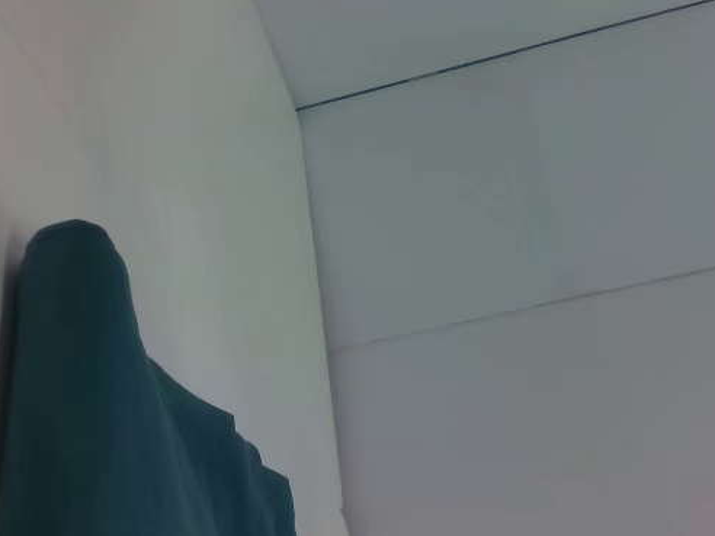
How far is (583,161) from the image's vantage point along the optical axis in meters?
1.11

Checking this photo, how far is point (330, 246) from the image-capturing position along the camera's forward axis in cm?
111.1

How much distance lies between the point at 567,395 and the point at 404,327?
0.638ft

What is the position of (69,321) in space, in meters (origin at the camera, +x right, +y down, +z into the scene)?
(-0.103, 0.019, 0.312)

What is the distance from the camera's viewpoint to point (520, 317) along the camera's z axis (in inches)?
40.08

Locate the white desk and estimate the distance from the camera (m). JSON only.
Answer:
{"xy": [506, 327], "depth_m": 1.013}

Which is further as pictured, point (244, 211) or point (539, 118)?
point (539, 118)

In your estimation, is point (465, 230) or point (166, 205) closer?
point (166, 205)

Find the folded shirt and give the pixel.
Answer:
(130, 443)

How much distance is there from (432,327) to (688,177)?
356mm

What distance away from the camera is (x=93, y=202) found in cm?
42.5

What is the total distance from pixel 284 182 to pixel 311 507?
0.38 metres

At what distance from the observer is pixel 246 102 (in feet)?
2.84

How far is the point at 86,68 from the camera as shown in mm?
457

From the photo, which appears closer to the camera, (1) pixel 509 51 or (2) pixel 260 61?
(2) pixel 260 61

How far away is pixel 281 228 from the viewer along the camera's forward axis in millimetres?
910

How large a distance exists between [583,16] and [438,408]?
559 millimetres

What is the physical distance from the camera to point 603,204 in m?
1.08

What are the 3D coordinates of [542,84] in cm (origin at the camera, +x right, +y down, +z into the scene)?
(24.2, -24.1, 117.7)
